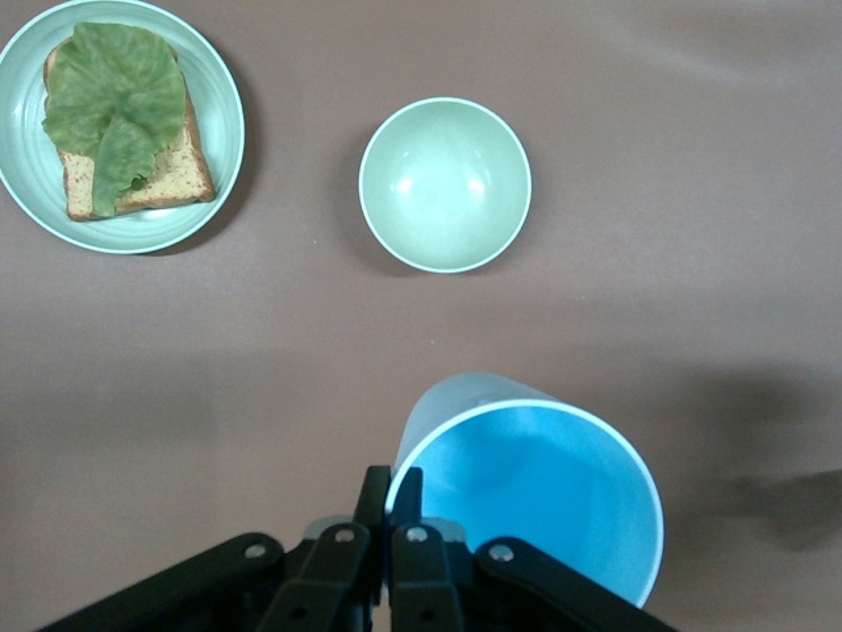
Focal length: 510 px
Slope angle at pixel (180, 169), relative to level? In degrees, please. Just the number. 1
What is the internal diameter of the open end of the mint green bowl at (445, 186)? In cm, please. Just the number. 12.7
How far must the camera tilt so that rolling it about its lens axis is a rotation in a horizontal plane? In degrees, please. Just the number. 6
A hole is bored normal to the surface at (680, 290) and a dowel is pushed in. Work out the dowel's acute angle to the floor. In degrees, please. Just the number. 90
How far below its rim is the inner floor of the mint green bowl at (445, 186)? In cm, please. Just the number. 4.4
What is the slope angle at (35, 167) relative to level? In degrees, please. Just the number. 24
